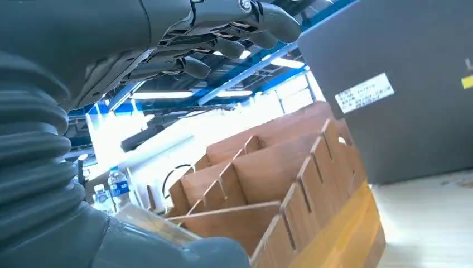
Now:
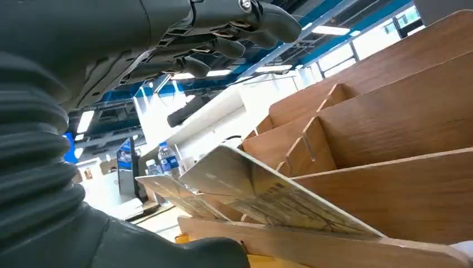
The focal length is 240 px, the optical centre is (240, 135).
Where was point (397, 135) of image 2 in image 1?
[281, 181]
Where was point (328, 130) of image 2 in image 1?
[239, 174]
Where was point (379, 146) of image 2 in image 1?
[271, 188]
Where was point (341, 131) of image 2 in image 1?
[248, 175]
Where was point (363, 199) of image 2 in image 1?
[237, 230]
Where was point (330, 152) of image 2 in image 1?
[241, 191]
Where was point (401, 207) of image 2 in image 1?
[255, 236]
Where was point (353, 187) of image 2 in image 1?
[231, 223]
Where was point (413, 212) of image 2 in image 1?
[260, 239]
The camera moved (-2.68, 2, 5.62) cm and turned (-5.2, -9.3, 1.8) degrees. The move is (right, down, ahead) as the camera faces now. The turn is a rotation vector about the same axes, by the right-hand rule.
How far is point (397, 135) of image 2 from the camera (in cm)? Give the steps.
In image 1: (281, 181)
Lens distortion: small
Without the rotation = (281, 181) rotated by (5.2, 9.3, -1.8) degrees = (323, 158)
Parallax in x = 323 − 397 = -74 px
Pixels from centre = 323 − 240 = 83 px
Depth = (focal length × move right − pixels from centre × move ahead) ÷ parallax = (240 × (-2.68) − 83 × 5.62) ÷ (-74) = (-643.2 − 466.46) ÷ (-74) = -1109.66 ÷ (-74) = 15.0 cm
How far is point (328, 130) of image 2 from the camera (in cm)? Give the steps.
In image 1: (239, 174)
Lens distortion: small
Without the rotation = (239, 174) rotated by (5.2, 9.3, -1.8) degrees = (279, 152)
Parallax in x = 279 − 328 = -49 px
Pixels from centre = 279 − 240 = 39 px
Depth = (focal length × move right − pixels from centre × move ahead) ÷ parallax = (240 × (-2.68) − 39 × 5.62) ÷ (-49) = (-643.2 − 219.18) ÷ (-49) = -862.38 ÷ (-49) = 17.6 cm
